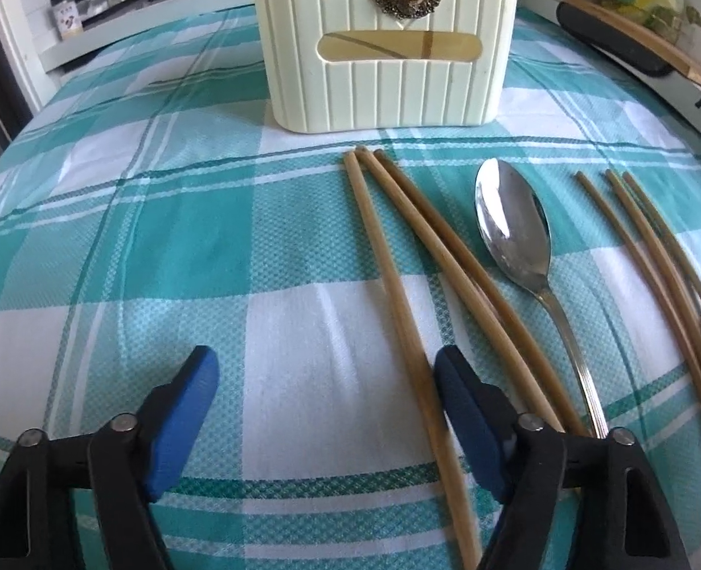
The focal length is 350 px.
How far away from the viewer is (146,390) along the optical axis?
0.116 m

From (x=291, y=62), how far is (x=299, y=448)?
0.188 m

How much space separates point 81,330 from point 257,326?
0.292 feet

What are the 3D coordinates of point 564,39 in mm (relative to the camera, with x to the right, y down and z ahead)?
(364, -387, 391)

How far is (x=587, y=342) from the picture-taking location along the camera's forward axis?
0.125 meters

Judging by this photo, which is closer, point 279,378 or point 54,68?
point 279,378

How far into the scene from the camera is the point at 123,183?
187 millimetres

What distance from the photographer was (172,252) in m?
0.154

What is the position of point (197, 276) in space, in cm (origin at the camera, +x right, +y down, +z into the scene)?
(-6.8, -0.3, 14.6)

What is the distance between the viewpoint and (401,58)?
6.67 inches

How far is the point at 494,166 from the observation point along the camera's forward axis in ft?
0.503

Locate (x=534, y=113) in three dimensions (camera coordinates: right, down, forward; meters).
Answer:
(0.149, -0.131, 0.227)

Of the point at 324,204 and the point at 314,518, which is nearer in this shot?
the point at 314,518

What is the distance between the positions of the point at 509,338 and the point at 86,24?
0.926 metres

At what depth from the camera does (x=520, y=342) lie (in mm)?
126

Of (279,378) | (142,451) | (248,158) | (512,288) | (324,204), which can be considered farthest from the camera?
(248,158)

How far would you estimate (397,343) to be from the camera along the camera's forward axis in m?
0.128

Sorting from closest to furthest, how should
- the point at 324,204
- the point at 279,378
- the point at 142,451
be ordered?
the point at 142,451 → the point at 279,378 → the point at 324,204

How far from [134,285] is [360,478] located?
12.8 centimetres

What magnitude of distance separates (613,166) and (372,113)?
0.600 feet

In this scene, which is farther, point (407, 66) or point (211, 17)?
point (211, 17)

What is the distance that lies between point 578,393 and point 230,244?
0.541 feet

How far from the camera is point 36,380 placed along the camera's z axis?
4.40 inches
